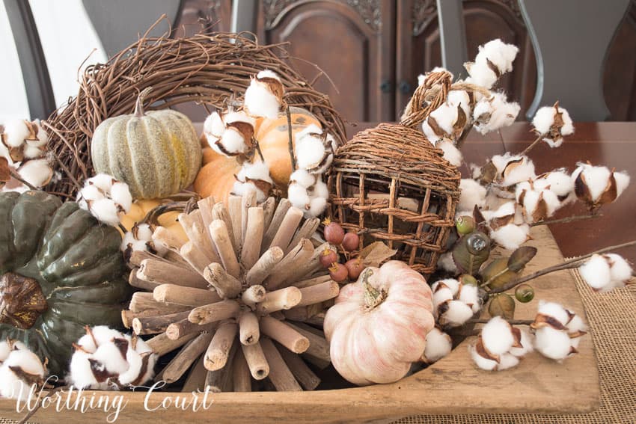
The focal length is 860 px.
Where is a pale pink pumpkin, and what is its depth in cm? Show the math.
Pixel: (380, 324)
Edges: (350, 381), (408, 268)
Size in pixels = √((408 − 350)² + (381 − 268)²) = 127 px
Physical size ≈ 12.7 cm
Depth = focal length × physical size / size in pixels = 860 × 12.7 / 127 = 86.0 cm
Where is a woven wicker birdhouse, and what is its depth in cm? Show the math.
Pixel: (397, 188)
Edges: (388, 123), (414, 268)
Size in pixels = √((414 − 388)² + (268 − 123)²) = 147 px
Physical size ≈ 16.8 cm
Depth = focal length × physical size / size in pixels = 860 × 16.8 / 147 = 98.3 cm
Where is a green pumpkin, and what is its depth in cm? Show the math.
Pixel: (148, 151)
Edges: (92, 140), (200, 161)
Size in pixels = √((200 − 92)² + (161 − 140)²) = 110 px
Physical size ≈ 14.0 cm
Depth = focal length × physical size / size in pixels = 860 × 14.0 / 110 = 109.5 cm
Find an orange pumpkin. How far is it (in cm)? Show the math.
Pixel: (269, 147)
Edges: (196, 191), (316, 117)
Size in pixels = √((316 − 196)² + (191 − 117)²) = 141 px
Physical size ≈ 18.7 cm
Depth = focal length × physical size / size in pixels = 860 × 18.7 / 141 = 114.1 cm
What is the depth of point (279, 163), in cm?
111.3
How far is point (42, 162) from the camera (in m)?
1.043
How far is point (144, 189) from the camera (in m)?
1.097
